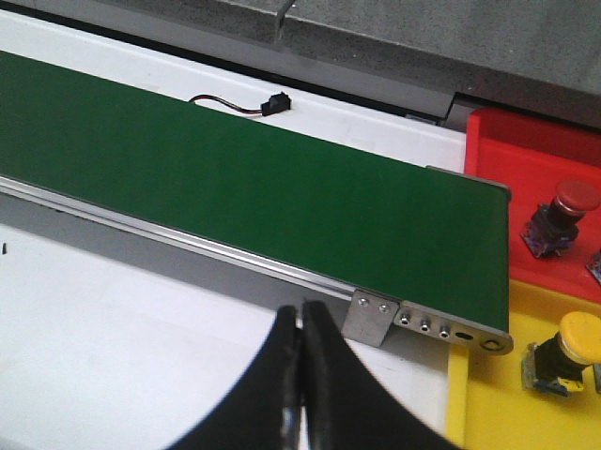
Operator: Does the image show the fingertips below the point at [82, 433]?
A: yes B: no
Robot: B: no
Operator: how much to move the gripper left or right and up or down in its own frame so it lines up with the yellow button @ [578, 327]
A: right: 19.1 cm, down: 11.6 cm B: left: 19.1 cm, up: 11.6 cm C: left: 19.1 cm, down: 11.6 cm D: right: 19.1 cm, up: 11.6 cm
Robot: A: right: 19.1 cm, down: 11.6 cm
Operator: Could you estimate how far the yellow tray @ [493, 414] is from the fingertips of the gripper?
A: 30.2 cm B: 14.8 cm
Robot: A: 30.2 cm
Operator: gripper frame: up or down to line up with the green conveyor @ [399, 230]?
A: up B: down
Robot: B: down
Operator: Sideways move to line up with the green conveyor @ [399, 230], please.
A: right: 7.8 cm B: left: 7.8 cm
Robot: A: right: 7.8 cm
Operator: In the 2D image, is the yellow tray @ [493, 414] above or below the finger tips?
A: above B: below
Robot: B: below
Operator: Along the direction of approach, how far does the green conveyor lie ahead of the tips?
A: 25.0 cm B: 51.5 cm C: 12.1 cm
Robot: A: 25.0 cm
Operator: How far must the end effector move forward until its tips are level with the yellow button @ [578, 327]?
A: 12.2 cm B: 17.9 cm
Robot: B: 17.9 cm
